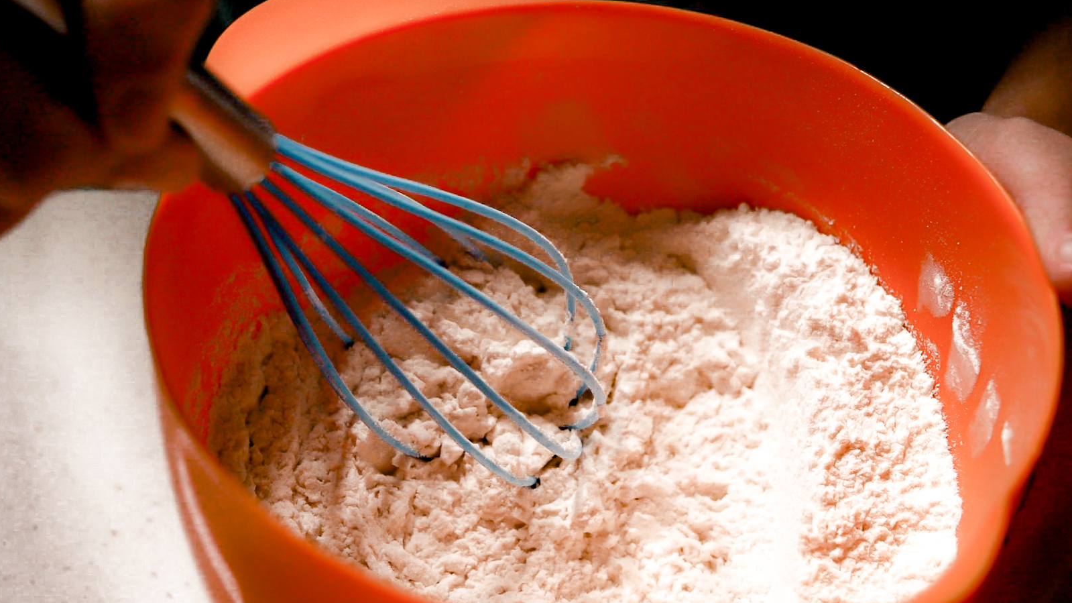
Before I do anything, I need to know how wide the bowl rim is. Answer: About 8.3in.
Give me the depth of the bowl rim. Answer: It's 10.7in away.
